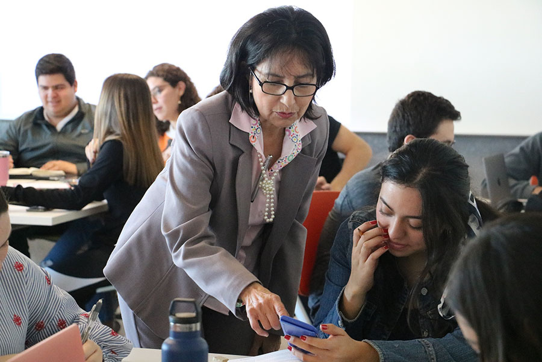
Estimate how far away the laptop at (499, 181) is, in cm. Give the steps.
Edges: (489, 156), (500, 208)
Physical size: about 30.5 cm
Apparent size = sqrt((500 - 489)^2 + (208 - 156)^2) = 53 px
Focal length: about 600 px
Distance = focal length * physical size / apparent size = 600 * 30.5 / 53 = 345.3 cm
